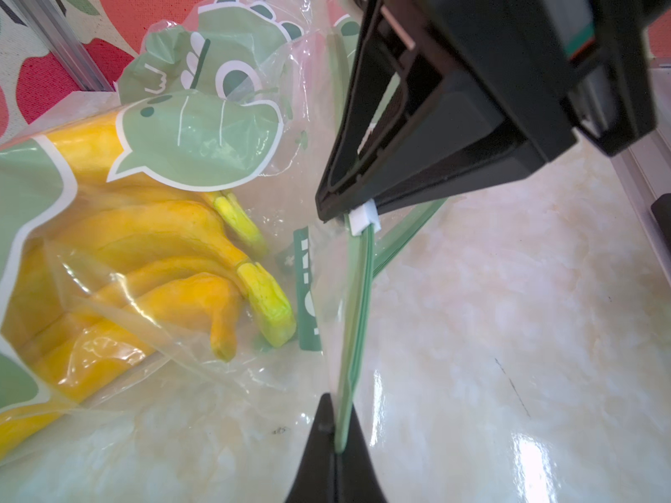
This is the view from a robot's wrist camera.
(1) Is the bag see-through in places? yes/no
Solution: Yes, partly clear plastic.
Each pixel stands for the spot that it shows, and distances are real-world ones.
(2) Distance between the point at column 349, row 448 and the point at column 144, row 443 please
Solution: About 16.0 centimetres apart.
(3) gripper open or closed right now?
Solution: Closed on a small white piece.
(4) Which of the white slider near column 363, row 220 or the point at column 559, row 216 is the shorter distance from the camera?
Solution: Pretty sure it's the white slider near column 363, row 220.
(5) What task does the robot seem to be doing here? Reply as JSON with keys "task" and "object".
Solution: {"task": "moving the slider along the bag's zip seal", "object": "clear zip bag with green print"}
